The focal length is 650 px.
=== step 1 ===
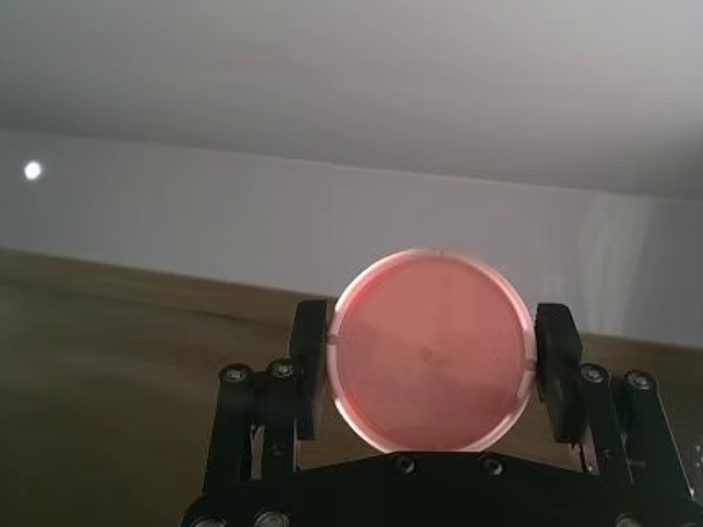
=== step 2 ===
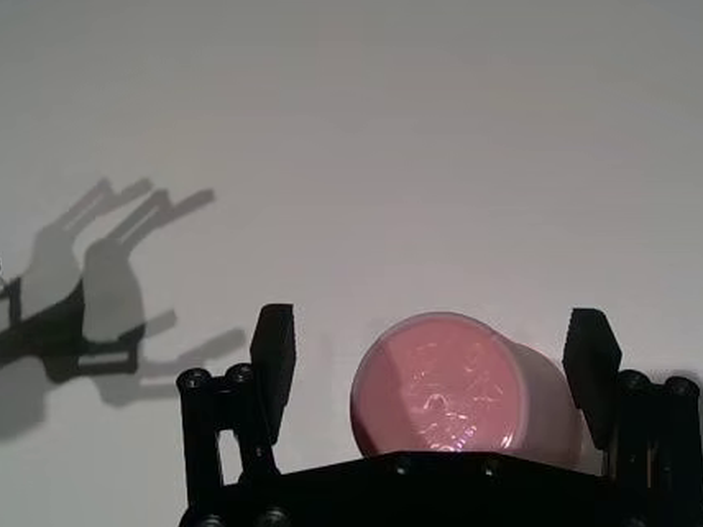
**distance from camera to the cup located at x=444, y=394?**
approx. 7 inches

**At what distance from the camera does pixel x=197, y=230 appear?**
approx. 13 inches

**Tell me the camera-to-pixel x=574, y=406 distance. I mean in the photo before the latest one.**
approx. 6 inches

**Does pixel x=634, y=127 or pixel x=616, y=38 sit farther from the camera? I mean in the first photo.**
pixel x=634, y=127

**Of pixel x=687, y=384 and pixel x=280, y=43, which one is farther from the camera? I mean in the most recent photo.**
pixel x=280, y=43

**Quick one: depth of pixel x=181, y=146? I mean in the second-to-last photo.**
approx. 46 inches

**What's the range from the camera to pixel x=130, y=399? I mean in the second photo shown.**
approx. 13 inches

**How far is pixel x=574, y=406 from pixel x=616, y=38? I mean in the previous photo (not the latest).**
approx. 24 inches

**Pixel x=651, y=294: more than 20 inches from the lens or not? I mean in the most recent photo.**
nope

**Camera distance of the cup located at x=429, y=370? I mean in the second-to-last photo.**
approx. 6 inches

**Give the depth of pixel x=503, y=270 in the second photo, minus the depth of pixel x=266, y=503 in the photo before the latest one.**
6 inches

